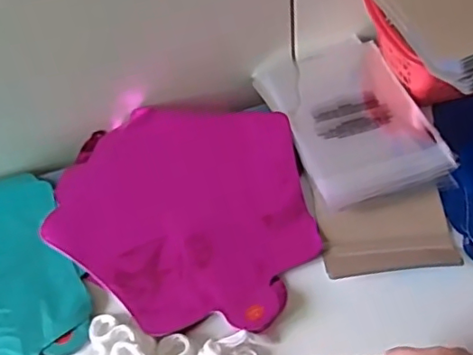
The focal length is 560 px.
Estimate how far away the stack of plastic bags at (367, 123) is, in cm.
55.8
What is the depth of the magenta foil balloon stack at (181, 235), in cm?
50.2
